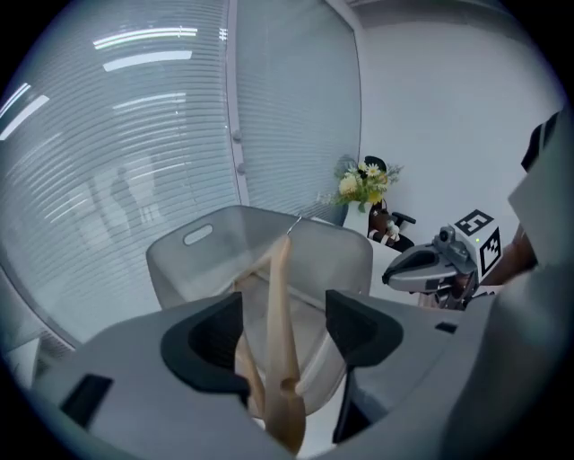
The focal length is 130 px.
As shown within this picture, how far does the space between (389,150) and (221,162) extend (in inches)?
51.69

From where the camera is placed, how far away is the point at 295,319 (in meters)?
0.308

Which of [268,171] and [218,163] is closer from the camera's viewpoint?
[218,163]

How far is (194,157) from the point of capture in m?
0.343

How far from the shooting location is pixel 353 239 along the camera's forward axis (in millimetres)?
209

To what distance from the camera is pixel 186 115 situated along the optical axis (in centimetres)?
27.5

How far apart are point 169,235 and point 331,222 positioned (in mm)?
1054

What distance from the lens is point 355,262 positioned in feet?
0.695

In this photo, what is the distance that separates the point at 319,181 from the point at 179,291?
839 millimetres

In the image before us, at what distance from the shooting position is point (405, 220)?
106.8cm

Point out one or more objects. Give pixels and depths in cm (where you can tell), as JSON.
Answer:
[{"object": "hangers", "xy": [279, 305]}, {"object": "container", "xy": [207, 243], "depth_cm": 32.7}]

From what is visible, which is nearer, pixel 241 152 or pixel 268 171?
pixel 241 152

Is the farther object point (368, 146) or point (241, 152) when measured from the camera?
point (368, 146)

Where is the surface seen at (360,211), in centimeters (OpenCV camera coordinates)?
(20.3, -4.2, 34.3)

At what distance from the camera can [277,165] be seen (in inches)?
22.13

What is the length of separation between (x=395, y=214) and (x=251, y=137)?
1.404m

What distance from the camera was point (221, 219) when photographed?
1.140ft

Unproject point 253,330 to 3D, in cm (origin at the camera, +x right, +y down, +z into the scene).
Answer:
(-8.0, 25.3, 28.0)
